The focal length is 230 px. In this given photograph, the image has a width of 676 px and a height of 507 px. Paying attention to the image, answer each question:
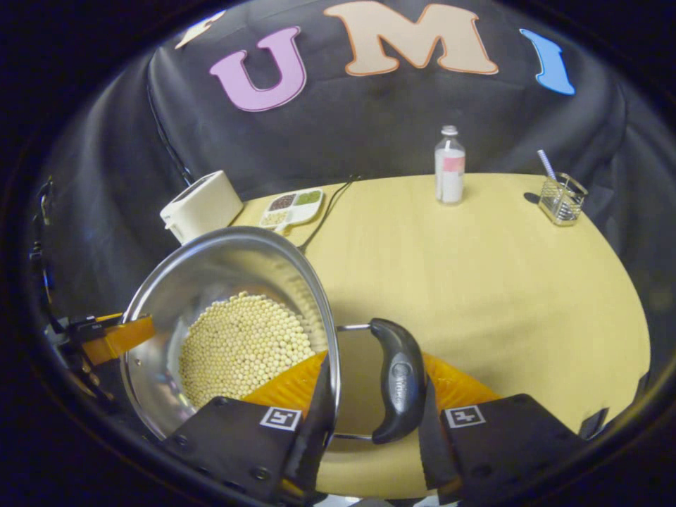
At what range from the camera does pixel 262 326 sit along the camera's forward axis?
0.20m

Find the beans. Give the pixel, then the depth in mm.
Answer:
(241,344), 192 mm

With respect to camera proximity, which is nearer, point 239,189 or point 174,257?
point 174,257

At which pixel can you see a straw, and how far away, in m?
[547, 165], 0.289 m

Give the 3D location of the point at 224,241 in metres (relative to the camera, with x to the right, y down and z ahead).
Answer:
(-0.109, -0.014, 0.198)

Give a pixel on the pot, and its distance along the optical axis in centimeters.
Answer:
(220, 274), 22.4 centimeters

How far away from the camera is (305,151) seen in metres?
0.58

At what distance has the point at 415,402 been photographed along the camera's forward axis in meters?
0.08

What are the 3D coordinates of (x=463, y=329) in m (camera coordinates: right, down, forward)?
(0.164, 0.115, 0.252)

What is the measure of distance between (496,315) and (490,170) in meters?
0.51

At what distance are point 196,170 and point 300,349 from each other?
80.5cm

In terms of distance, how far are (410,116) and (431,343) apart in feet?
1.83

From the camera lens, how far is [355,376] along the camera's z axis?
9.79 inches

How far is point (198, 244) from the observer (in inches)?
8.12

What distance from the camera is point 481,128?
41.7cm

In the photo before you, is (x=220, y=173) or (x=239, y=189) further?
(x=239, y=189)

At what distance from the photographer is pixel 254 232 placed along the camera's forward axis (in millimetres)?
180

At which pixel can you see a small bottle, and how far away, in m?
(450, 165), 0.372 m

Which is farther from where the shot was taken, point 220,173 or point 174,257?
point 220,173

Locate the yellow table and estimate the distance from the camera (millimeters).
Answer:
(515,296), 257 millimeters

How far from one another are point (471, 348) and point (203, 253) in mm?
339

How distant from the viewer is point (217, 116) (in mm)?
482
